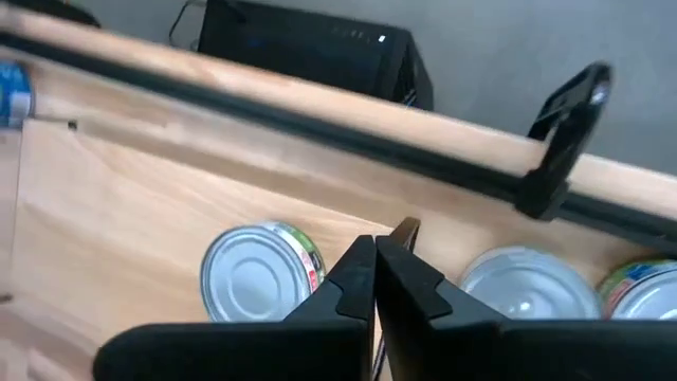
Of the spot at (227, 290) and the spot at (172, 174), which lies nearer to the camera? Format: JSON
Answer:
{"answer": "spot at (227, 290)"}
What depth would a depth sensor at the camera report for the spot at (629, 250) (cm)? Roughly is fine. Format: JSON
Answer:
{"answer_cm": 22}
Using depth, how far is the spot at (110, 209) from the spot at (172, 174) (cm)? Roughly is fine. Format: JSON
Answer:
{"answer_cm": 8}
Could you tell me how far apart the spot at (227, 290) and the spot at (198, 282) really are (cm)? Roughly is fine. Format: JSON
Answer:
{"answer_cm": 7}
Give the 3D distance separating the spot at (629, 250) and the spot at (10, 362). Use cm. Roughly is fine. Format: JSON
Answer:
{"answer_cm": 69}
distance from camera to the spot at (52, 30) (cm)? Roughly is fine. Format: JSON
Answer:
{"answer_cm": 37}
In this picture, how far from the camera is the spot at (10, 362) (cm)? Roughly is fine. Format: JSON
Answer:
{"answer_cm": 45}
